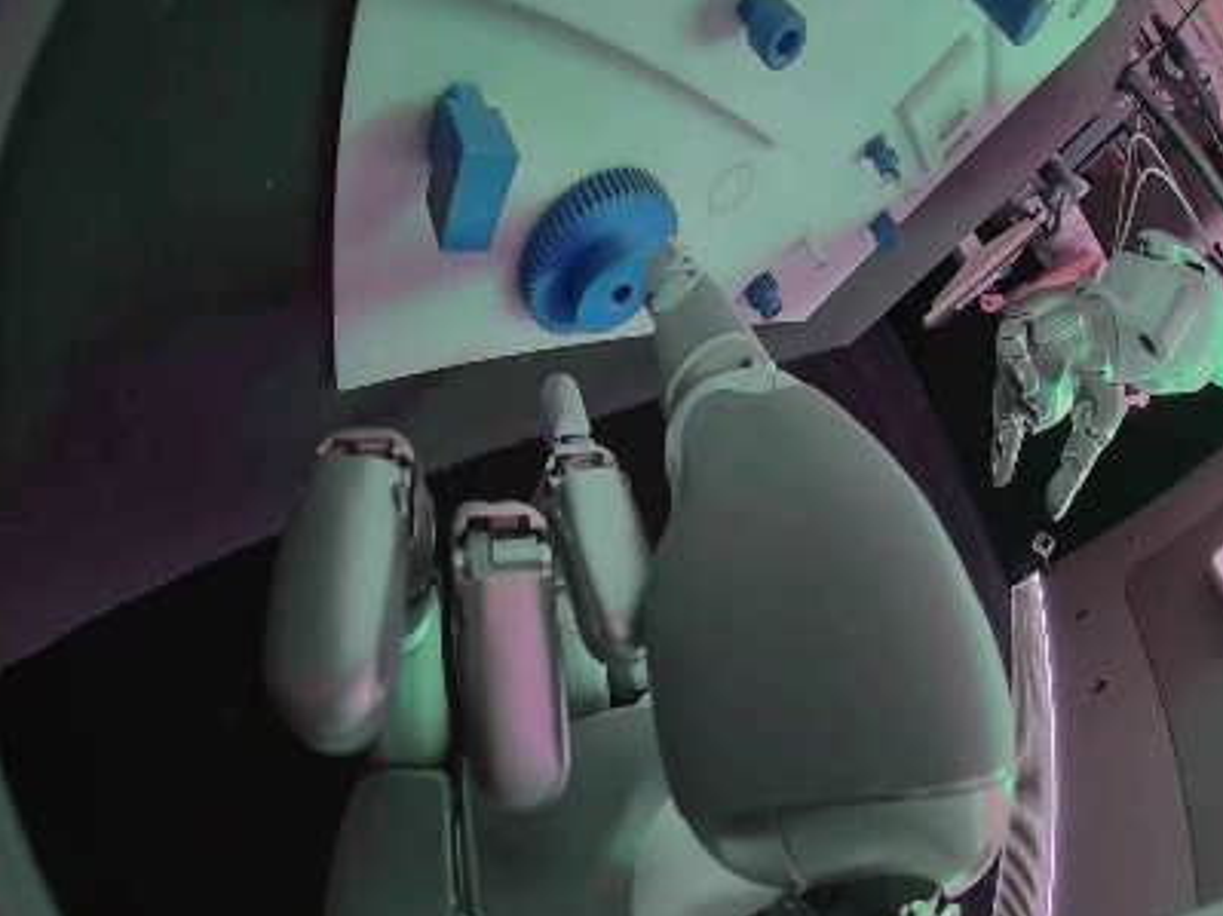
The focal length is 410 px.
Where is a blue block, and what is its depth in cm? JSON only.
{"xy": [470, 166], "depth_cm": 6.5}
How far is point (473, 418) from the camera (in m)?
0.198
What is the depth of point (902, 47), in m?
0.121
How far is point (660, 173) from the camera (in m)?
0.130
